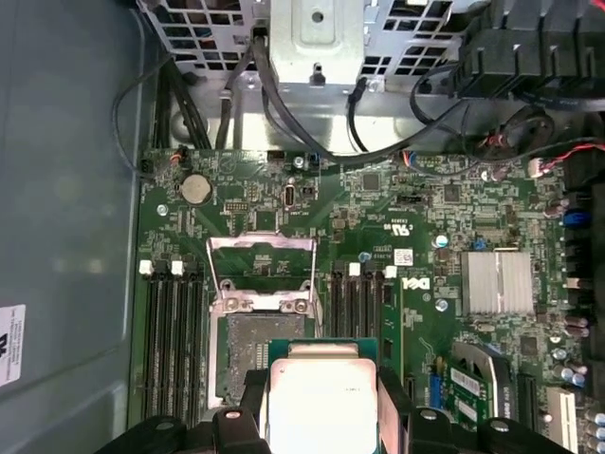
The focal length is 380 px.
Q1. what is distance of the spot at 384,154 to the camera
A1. 10.4 inches

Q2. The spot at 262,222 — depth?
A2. 10.3 inches

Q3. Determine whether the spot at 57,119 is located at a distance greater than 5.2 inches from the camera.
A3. Yes

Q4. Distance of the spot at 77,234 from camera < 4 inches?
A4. No

